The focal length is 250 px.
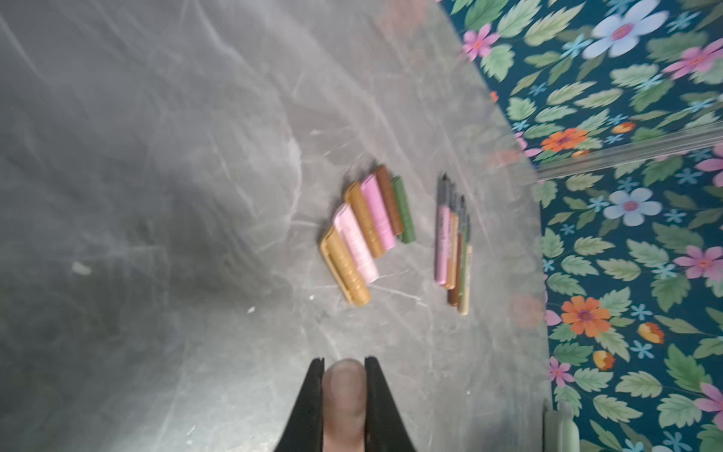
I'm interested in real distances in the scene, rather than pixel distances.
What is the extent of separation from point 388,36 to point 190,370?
0.306m

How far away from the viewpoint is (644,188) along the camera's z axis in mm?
596

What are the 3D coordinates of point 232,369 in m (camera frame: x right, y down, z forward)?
(-0.059, 0.067, 0.129)

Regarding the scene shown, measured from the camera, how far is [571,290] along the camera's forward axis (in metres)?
0.642

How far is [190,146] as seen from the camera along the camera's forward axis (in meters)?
0.126

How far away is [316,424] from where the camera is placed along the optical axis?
0.199 ft

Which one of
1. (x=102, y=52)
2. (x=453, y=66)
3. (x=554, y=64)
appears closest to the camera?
(x=102, y=52)

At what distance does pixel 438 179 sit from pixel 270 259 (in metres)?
0.230

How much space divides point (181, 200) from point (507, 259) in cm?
50.3

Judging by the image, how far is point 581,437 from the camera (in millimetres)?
568

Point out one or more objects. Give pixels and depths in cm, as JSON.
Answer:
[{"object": "stubby pinkish-orange pen cap", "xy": [344, 391], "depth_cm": 7.5}]

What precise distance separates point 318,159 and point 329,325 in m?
0.108

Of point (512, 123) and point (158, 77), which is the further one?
point (512, 123)

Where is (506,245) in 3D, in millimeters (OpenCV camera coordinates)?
(288, 29, 455)

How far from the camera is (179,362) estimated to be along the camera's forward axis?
115 millimetres

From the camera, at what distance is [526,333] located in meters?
0.487

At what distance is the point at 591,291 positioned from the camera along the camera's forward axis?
2.023 ft

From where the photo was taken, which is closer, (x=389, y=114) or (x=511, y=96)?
(x=389, y=114)
